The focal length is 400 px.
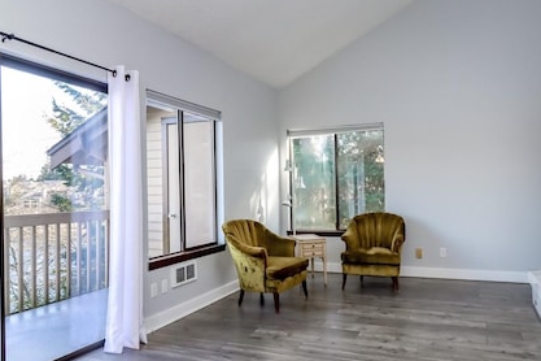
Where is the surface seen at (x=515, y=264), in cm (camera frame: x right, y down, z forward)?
(305, 104, 479)

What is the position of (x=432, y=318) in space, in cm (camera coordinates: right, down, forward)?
(150, 128, 358)

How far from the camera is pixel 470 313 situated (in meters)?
3.68

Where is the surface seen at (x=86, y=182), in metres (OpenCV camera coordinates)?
(-1.47, 0.02, 3.33)

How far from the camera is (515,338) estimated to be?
9.94 feet

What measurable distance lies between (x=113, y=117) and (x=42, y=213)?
34.8 inches

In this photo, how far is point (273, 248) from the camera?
15.8 ft

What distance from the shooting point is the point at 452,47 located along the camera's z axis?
16.9 feet

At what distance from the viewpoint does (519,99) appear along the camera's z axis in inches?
189

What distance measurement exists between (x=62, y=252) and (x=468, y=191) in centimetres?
455

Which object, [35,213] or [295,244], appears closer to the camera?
[35,213]

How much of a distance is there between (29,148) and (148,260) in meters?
1.32

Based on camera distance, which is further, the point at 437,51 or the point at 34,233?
the point at 437,51

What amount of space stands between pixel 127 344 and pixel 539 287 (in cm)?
354

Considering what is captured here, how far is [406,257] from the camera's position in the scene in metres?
5.32

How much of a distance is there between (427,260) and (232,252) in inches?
106

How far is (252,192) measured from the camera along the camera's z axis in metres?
5.41

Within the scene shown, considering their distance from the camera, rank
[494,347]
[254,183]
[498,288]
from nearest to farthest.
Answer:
[494,347] → [498,288] → [254,183]

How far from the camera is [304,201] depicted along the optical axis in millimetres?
6080

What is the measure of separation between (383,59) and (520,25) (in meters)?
1.66

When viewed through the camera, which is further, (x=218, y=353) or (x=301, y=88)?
(x=301, y=88)

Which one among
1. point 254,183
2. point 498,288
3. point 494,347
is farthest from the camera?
point 254,183

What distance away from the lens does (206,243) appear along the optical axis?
471cm
